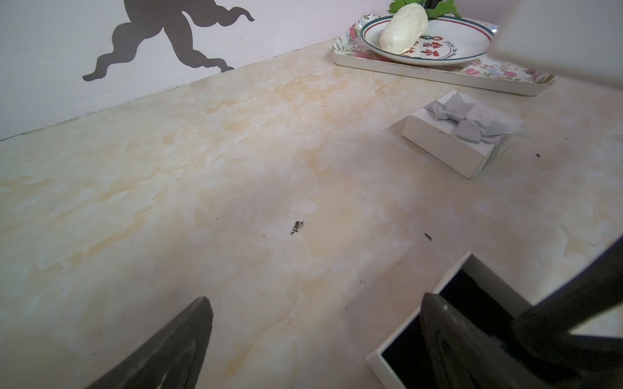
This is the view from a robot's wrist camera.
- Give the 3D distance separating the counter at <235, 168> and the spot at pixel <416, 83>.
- My estimate is 10.5 in.
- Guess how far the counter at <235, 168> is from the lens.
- About 8.3 in from the camera.
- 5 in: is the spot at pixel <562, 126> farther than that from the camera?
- Yes
